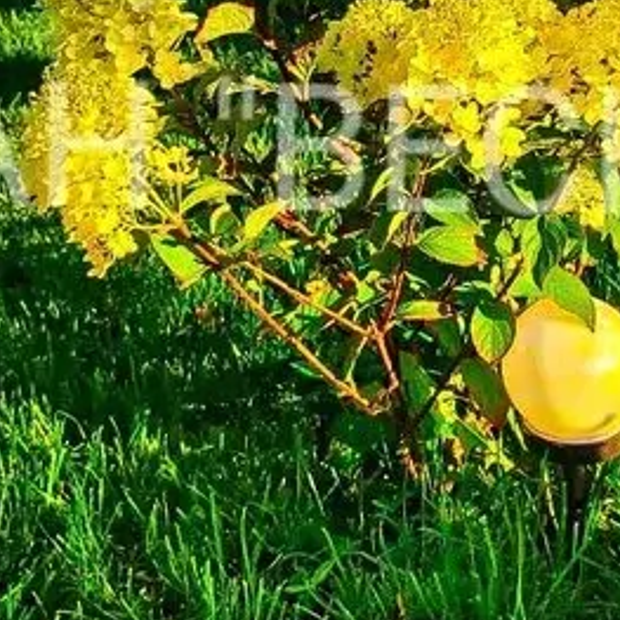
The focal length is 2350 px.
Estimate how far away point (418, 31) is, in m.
1.549
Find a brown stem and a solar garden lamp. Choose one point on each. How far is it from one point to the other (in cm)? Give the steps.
Brown stem: pixel (284, 331), depth ~ 186.9 cm
Solar garden lamp: pixel (576, 392), depth ~ 182.9 cm
Difference across the image ~ 23.4 cm
Depth difference = 186.9 - 182.9 = 4.0 cm
Total distance = sqrt(difference across the image**2 + depth difference**2) = sqrt(23.4**2 + 4.0**2) = 23.7 cm
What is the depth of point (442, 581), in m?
1.826
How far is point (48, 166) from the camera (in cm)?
163.2
